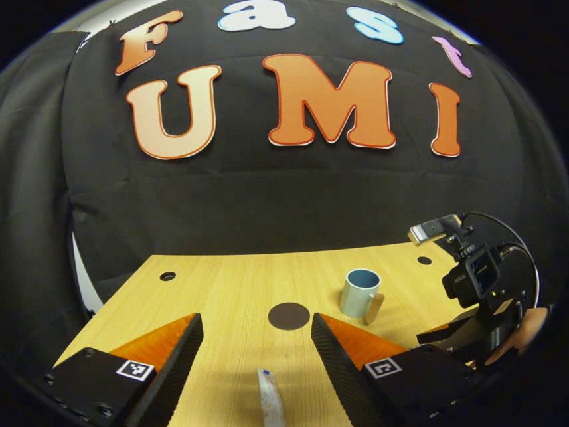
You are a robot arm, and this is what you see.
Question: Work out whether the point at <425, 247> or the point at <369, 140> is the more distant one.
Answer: The point at <425, 247>.

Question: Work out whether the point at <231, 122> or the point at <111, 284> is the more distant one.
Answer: The point at <111, 284>.

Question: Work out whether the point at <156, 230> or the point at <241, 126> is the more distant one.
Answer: The point at <156, 230>.

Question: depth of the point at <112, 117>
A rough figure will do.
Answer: About 495 millimeters.

